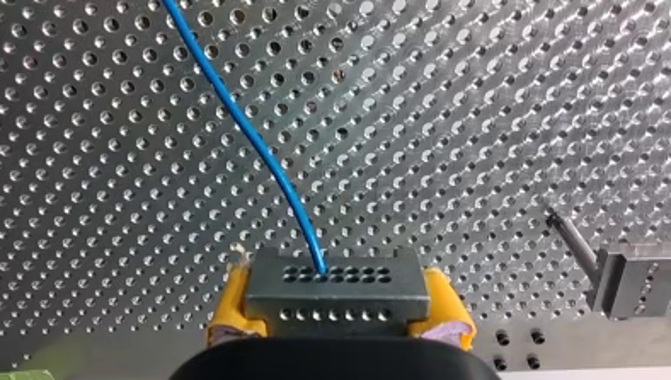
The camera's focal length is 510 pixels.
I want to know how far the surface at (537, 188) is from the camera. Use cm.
37.5 centimetres
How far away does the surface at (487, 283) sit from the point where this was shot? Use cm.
41.6 centimetres
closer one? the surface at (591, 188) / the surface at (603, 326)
The surface at (591, 188)
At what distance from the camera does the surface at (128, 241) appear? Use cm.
40.2 centimetres
